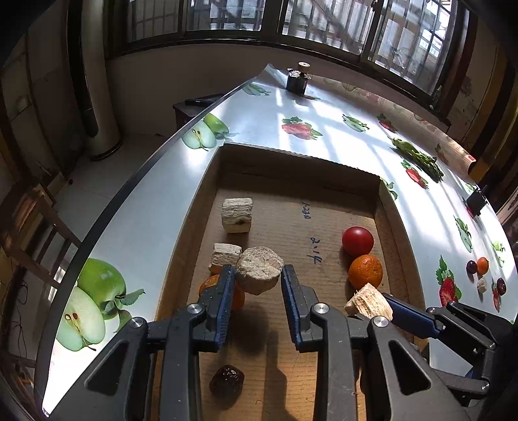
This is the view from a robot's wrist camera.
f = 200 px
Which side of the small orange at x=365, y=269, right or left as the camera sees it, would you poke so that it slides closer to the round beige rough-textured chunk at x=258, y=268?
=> Right.
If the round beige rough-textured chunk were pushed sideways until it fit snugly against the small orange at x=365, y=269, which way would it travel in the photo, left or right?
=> Right.
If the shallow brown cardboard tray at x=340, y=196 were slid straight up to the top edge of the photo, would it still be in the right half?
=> Yes.
